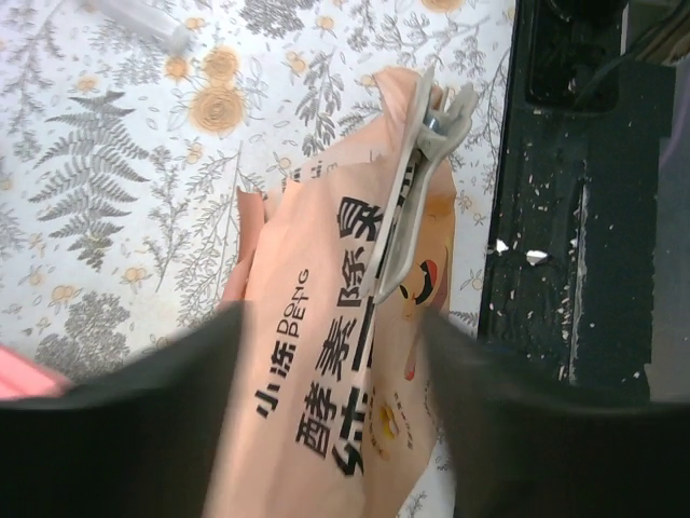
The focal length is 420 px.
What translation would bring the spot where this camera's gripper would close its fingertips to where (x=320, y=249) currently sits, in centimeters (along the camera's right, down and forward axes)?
(-0.5, -2.4, 3.3)

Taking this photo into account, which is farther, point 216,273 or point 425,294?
point 216,273

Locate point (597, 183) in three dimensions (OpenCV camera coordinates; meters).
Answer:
(0.205, -0.062, 0.328)

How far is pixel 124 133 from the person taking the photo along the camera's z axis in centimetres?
35.5

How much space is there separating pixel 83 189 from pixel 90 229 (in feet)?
0.117

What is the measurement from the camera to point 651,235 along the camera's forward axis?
318 millimetres

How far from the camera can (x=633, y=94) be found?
34.0 centimetres

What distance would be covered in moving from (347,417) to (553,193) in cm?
27.4

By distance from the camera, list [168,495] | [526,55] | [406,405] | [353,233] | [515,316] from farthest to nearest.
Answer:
[526,55] > [515,316] > [406,405] > [353,233] > [168,495]

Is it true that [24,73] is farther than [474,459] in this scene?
Yes

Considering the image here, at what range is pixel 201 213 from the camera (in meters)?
0.339

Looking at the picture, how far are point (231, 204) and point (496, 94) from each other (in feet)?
0.770

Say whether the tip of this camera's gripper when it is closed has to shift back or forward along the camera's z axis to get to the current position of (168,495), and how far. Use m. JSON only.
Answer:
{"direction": "back", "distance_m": 0.067}

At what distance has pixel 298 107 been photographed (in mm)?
352

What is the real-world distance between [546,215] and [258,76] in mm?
262

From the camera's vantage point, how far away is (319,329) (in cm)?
16.6

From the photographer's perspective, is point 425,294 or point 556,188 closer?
point 425,294

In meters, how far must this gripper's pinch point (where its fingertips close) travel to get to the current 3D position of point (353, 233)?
0.036

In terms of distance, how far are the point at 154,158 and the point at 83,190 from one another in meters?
0.065

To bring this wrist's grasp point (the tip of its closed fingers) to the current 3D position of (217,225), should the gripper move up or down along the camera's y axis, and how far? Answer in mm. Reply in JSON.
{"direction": "up", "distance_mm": 48}

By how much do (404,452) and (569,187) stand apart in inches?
9.96

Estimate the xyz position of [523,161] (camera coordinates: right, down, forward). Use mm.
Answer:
(150, -81, 337)

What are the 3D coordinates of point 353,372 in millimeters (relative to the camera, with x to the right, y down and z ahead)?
(6, 37, 144)

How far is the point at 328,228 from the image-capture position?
0.596ft

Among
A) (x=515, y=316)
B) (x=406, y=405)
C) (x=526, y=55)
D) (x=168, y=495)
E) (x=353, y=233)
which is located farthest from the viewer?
(x=526, y=55)

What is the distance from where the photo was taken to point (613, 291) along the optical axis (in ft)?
1.021

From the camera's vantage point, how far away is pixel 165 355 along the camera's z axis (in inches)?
3.78
